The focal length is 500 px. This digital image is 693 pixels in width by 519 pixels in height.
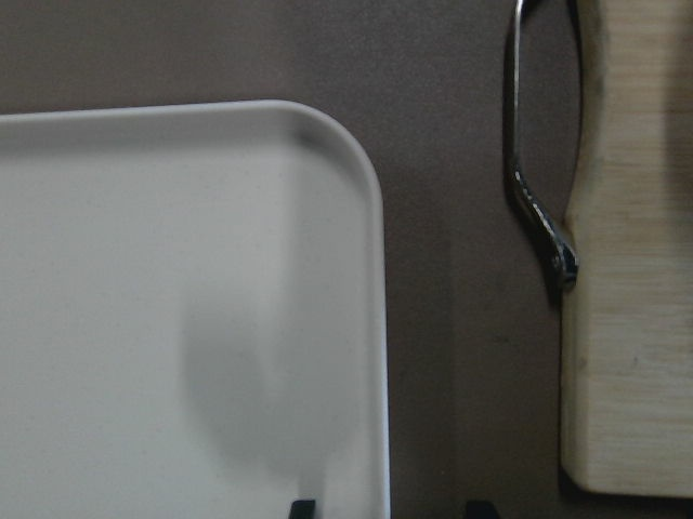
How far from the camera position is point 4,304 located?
0.168 m

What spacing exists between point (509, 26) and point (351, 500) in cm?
15.5

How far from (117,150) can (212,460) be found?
10.6 centimetres

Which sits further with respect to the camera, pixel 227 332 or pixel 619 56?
pixel 227 332

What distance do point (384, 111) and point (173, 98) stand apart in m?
0.069

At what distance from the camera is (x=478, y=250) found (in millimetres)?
154

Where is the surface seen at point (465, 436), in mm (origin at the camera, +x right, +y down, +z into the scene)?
(36, 55, 154)

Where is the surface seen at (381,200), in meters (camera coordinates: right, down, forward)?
(0.011, -0.018, 0.156)

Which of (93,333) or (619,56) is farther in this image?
(93,333)

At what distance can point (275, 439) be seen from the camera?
0.160 metres

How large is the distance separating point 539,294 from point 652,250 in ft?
0.106

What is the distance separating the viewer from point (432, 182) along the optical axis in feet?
0.508

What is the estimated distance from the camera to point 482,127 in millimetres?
154

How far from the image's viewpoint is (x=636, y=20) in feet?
0.451

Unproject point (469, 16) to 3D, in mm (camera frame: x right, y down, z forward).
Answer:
(37, -74, 154)

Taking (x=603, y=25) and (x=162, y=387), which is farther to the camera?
(x=162, y=387)

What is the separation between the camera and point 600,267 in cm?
13.9

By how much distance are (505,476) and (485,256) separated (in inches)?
2.67

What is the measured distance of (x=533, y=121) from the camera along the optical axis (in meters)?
0.152

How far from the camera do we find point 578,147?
15.1 centimetres
